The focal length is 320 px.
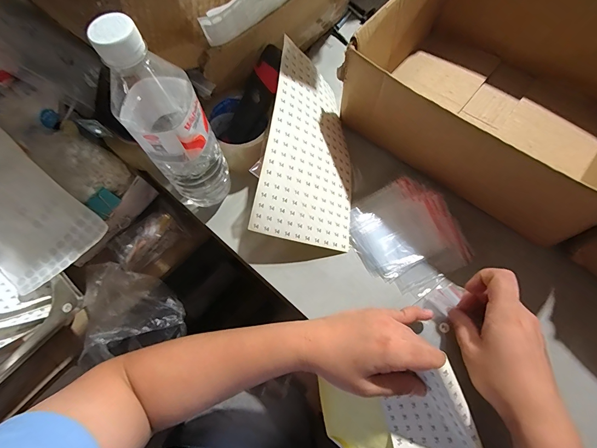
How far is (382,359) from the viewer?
0.27 metres

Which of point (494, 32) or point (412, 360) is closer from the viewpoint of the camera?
point (412, 360)

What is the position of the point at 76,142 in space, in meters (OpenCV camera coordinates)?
(-0.282, -0.104, 0.410)

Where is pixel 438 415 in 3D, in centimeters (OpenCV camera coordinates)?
(13.2, 18.0, 30.1)

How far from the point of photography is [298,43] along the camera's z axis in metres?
0.46

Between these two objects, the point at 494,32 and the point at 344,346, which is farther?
the point at 494,32

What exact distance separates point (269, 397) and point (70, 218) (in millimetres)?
360

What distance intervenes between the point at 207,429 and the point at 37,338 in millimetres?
247

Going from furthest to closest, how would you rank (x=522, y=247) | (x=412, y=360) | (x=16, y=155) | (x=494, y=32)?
(x=494, y=32), (x=16, y=155), (x=522, y=247), (x=412, y=360)

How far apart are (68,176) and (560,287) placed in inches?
23.62

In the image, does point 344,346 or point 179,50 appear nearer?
point 344,346

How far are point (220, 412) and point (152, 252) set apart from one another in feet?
0.81

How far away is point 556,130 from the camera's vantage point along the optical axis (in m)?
0.43

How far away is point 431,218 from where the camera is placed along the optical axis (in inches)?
14.80

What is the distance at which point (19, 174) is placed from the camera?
40.1 centimetres

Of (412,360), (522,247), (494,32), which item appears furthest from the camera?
(494,32)

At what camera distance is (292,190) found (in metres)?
0.36

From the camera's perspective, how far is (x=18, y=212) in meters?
0.39

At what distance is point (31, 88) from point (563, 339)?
70.5 cm

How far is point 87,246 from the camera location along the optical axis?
40.0 cm

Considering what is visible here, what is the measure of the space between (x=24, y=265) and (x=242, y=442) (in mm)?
363

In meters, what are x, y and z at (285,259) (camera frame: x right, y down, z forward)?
(-0.015, 0.043, 0.383)

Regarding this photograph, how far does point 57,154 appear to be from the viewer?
16.21 inches
